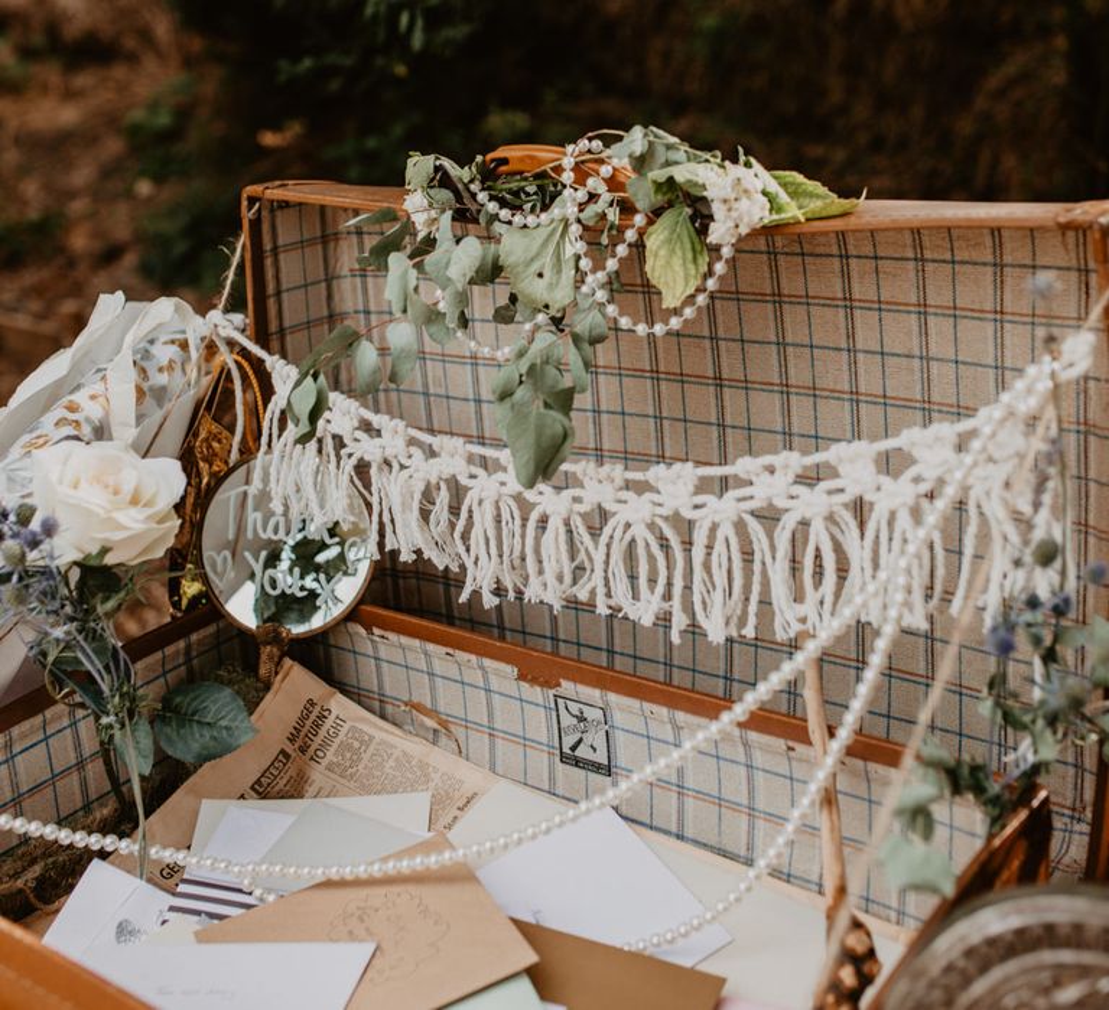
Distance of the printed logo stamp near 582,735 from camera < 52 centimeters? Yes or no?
no
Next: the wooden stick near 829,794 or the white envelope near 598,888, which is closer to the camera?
the wooden stick
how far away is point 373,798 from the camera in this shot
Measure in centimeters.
about 123.0 centimeters
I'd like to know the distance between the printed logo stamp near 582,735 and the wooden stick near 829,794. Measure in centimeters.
about 26.8 centimeters
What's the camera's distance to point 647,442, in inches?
about 47.4 inches
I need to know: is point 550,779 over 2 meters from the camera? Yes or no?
no
